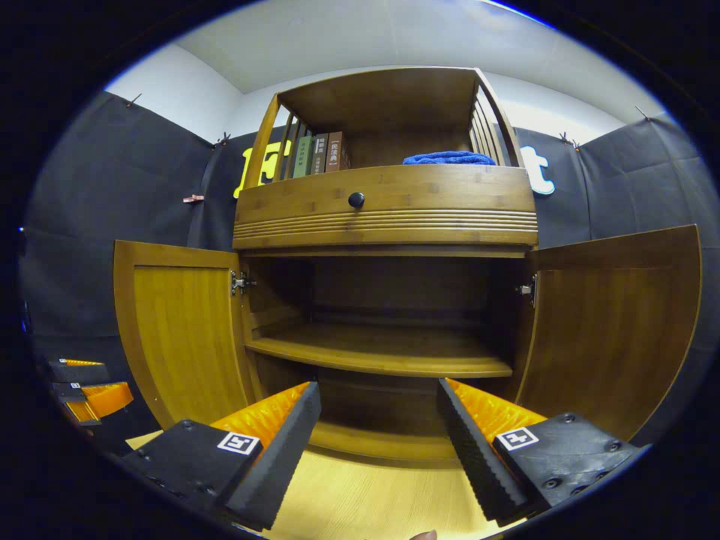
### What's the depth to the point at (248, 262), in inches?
Approximately 18.6 inches.

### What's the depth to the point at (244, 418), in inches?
Approximately 3.3 inches.

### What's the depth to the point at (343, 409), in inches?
Approximately 25.1 inches.

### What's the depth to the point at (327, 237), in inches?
Approximately 14.6 inches.

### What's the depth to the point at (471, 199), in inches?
Approximately 12.6 inches.

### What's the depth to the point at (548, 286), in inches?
Approximately 9.8 inches.

